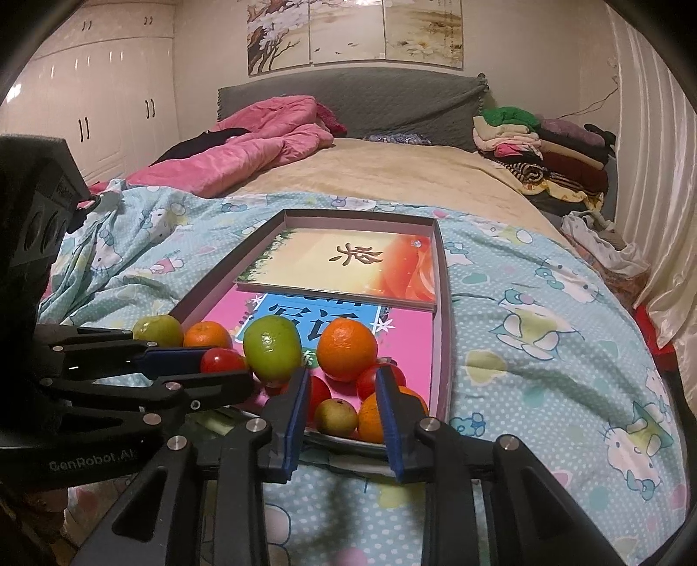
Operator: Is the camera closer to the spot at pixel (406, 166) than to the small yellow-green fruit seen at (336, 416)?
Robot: Nope.
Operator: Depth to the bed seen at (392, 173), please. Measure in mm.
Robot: 692
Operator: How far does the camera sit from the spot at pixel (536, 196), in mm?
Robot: 1084
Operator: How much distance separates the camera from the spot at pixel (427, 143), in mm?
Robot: 1433
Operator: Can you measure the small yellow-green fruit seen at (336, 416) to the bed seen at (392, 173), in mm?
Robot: 724
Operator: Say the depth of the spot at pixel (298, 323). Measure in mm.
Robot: 227
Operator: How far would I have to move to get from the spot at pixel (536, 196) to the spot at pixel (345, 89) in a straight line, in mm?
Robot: 1484
